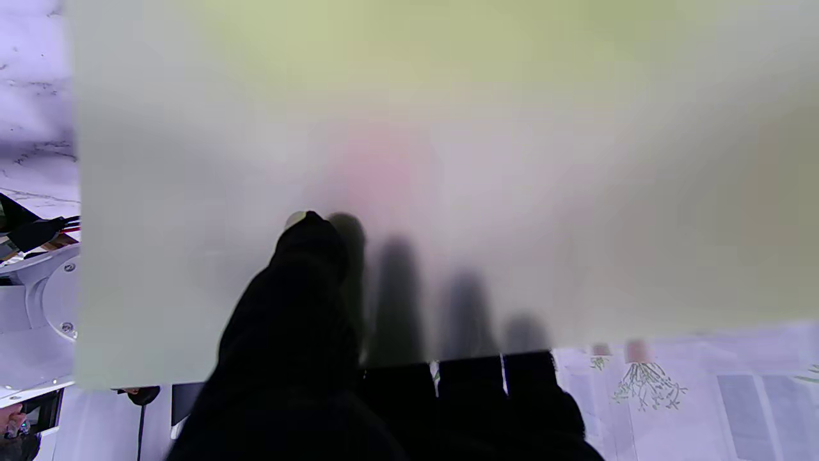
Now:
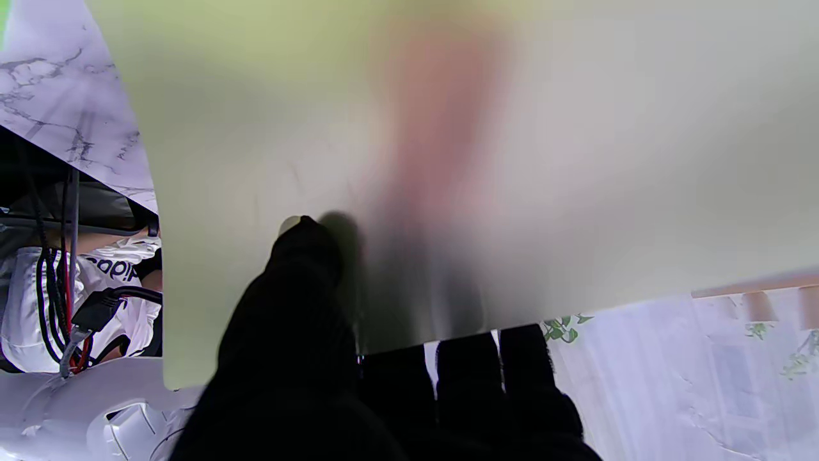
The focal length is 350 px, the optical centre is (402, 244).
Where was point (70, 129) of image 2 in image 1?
out of view
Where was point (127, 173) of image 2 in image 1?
[21, 178]
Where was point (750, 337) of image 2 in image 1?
[593, 368]
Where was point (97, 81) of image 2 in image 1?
[14, 93]
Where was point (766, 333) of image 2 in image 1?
[604, 365]
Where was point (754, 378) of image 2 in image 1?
[595, 402]
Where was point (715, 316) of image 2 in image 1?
[570, 350]
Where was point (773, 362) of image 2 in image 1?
[608, 389]
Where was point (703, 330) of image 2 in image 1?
[562, 362]
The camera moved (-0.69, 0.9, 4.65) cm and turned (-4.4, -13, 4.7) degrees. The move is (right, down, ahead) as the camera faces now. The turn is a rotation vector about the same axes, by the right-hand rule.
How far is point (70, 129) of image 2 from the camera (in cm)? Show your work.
Match in image 1: out of view, so can't triangulate
Depth by eye ≈ 29.7 cm
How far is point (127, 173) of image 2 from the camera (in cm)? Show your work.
Match in image 1: (21, 178)
Lens distortion: too large to triangulate
Depth by eye ≈ 38.3 cm
